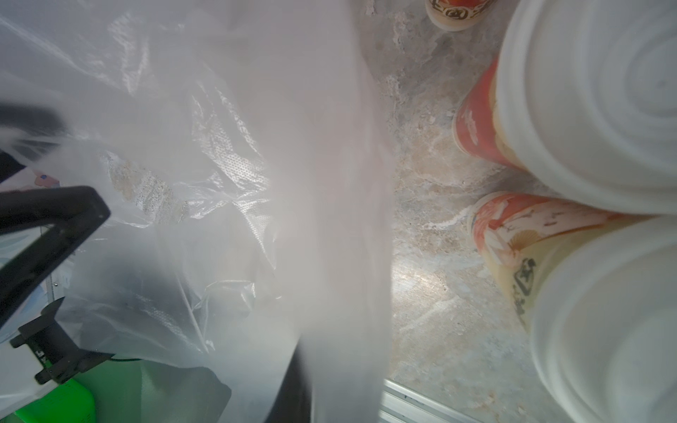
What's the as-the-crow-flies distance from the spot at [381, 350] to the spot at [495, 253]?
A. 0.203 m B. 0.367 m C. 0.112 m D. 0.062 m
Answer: A
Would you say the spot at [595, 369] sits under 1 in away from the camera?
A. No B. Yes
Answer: A
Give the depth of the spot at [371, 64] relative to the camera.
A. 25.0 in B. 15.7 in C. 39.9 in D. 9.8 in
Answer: D
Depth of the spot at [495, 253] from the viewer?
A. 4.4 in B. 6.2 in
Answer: B
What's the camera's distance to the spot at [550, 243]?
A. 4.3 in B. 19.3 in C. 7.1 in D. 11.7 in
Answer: A
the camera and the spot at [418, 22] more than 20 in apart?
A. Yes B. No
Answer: B
